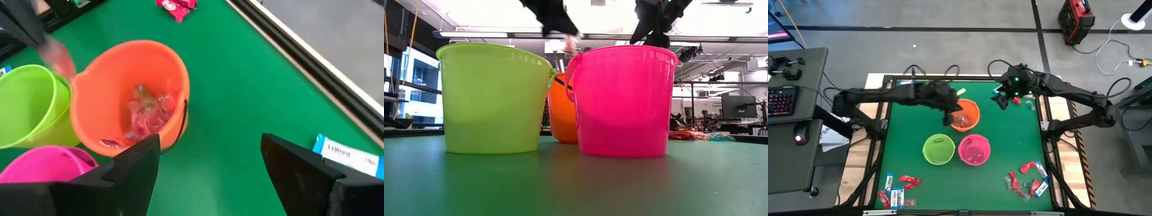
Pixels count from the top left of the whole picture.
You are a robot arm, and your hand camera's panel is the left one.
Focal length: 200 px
In gripper-forward terms, how far away is the blue-and-white candy at <347, 154> from the tips (m)?

About 0.158 metres

Sideways move to line up with the blue-and-white candy at <347, 154>, please. Report lengths in m.

Right 0.222 metres

Check the wrist cam and decide if the hand goes up or down to aim at the blue-and-white candy at <347, 154>.

Down

